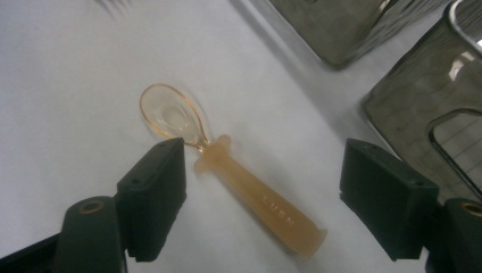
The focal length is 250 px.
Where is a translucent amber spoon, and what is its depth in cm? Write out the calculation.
Location: (169, 112)
Edges: (145, 90), (314, 251)
Size in the image = √((314 - 145)² + (251 - 90)²) = 233 px
Physical size ≈ 14.1 cm
Distance from the camera = focal length · physical size / size in the image = 250 · 14.1 / 233 = 15.1 cm
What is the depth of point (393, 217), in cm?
7.0
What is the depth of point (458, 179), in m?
0.120
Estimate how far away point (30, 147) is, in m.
0.155
